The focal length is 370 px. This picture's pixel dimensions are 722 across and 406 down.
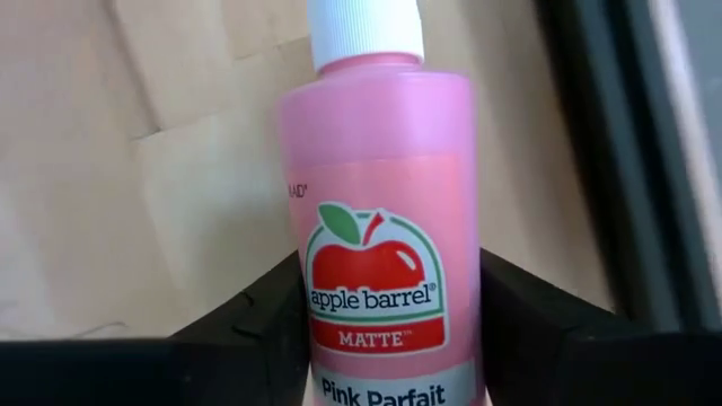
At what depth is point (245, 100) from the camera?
0.416 feet

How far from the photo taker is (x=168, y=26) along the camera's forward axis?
12.5cm

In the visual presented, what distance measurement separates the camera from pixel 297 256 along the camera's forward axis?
93mm

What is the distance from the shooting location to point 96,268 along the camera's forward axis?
0.13m

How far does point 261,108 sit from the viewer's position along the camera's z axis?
0.13m

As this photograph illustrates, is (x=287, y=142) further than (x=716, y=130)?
No

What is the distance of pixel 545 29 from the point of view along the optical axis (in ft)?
0.41

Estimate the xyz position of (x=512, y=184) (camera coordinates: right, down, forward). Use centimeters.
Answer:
(5.4, -0.6, 12.8)

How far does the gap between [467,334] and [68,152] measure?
145mm

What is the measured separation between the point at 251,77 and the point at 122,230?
0.238ft

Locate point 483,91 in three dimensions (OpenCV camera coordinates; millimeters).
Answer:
(43, -37, 125)

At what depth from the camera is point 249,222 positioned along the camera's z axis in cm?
13.1

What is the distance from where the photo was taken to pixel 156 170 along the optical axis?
0.425 ft

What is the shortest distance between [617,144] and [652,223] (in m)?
0.03

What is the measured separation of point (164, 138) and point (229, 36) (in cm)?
4.2

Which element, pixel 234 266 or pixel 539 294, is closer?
pixel 539 294

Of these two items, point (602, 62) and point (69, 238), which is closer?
point (602, 62)

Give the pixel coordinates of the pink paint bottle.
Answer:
(378, 214)
